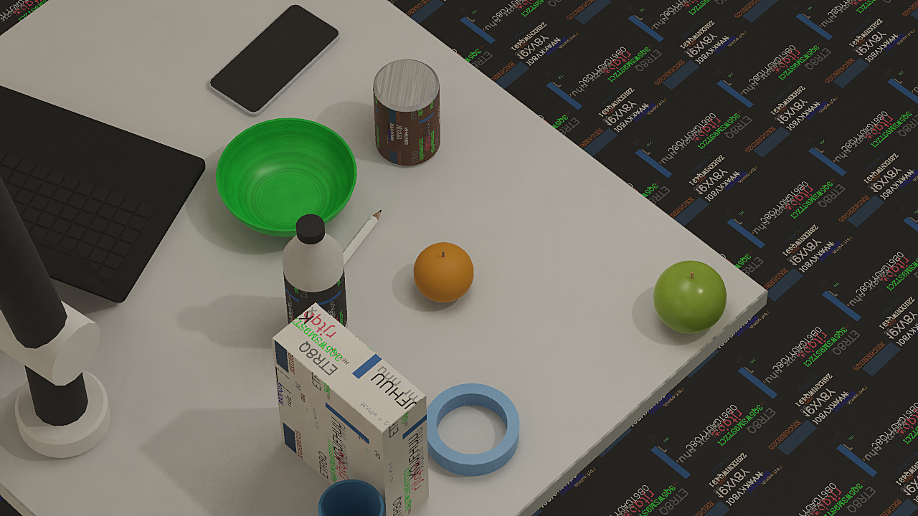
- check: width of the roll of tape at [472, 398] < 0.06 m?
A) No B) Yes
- A)
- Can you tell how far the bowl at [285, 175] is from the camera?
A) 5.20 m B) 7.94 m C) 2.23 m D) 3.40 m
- D)
